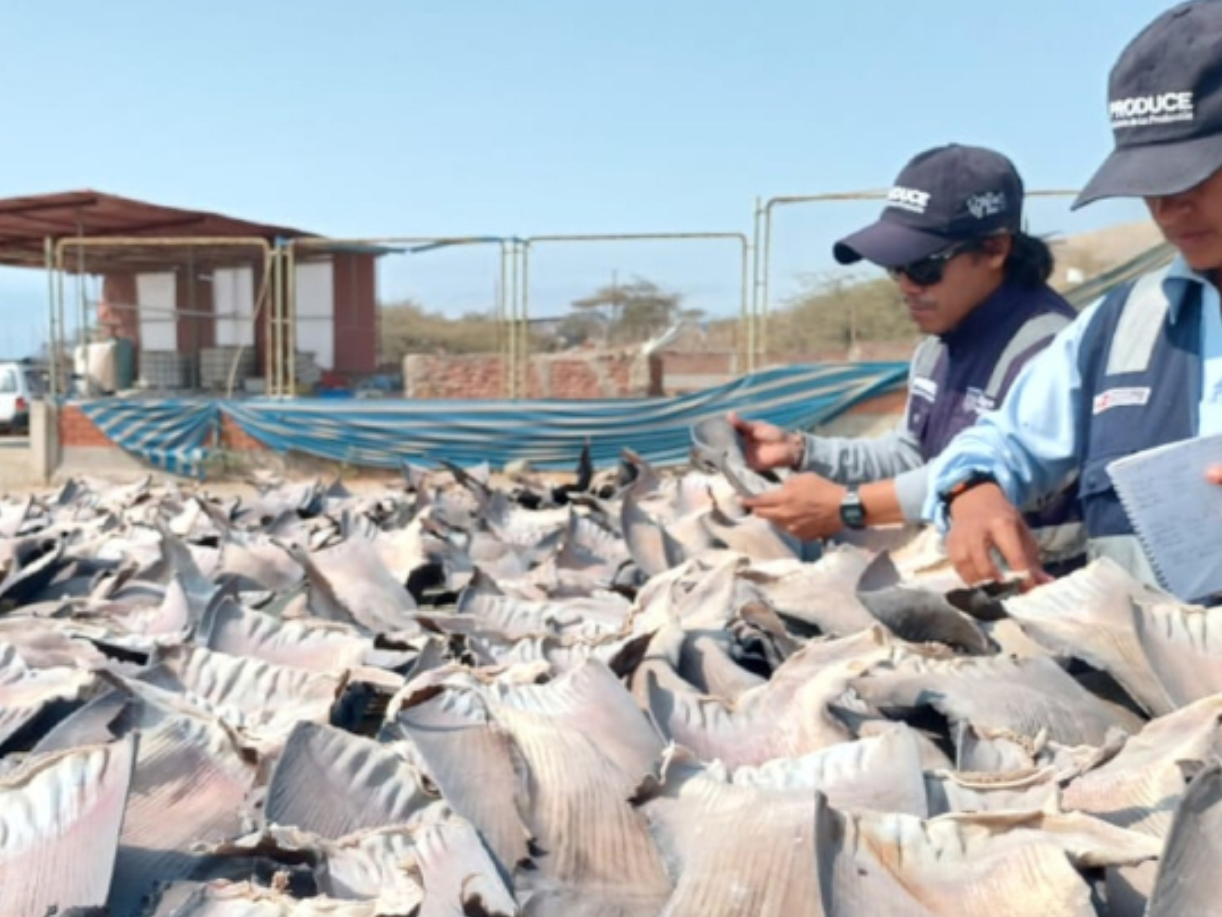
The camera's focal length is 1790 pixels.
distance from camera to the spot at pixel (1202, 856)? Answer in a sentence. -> From the lens, the spot at pixel (1202, 856) is about 229.9 centimeters away.
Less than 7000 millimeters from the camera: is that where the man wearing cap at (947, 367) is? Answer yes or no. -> yes
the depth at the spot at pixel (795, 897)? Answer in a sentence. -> Seen from the camera, the spot at pixel (795, 897) lies at a depth of 236.2 centimeters.
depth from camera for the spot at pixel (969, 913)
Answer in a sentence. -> The distance from the camera to the spot at pixel (969, 913) is 232.1 centimeters.
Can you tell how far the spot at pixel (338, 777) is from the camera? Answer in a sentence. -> The distance between the lens and the spot at pixel (338, 777) is 256.7 centimeters.
